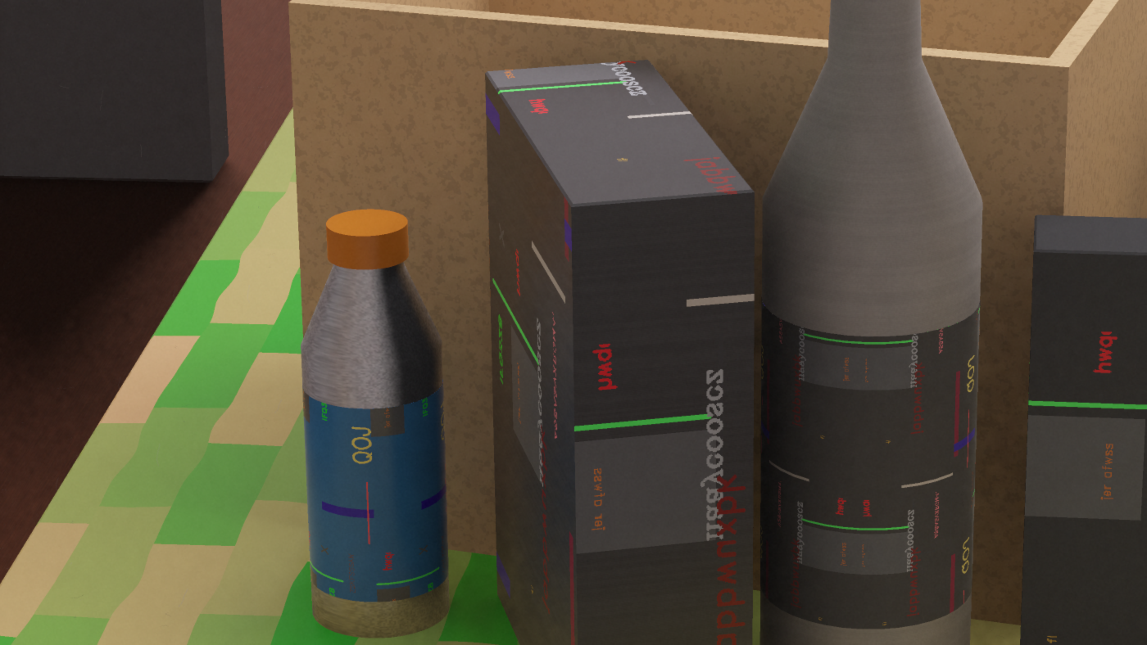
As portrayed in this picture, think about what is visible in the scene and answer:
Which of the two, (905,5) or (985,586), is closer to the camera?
(905,5)

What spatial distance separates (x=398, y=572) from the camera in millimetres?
1332

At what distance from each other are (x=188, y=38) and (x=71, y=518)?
96.01 inches

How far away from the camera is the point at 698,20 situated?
150.9cm

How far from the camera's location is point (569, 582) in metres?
1.22

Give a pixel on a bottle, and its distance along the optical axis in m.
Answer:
[374, 438], 1.312 m

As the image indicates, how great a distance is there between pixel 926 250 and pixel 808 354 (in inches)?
2.19

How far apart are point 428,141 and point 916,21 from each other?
231 millimetres

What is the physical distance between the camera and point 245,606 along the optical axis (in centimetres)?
136.8

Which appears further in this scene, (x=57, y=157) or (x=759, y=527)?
(x=57, y=157)

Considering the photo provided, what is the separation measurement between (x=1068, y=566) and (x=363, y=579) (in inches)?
10.31

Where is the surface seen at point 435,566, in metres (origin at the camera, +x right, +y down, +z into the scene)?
(-0.052, 0.092, 1.343)

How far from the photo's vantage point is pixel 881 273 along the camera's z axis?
1203 mm

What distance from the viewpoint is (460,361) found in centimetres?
138.4

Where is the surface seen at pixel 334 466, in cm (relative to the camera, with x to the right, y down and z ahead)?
(-8.8, 5.3, 132.0)

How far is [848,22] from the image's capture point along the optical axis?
3.935 feet

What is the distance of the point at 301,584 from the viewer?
138.7cm
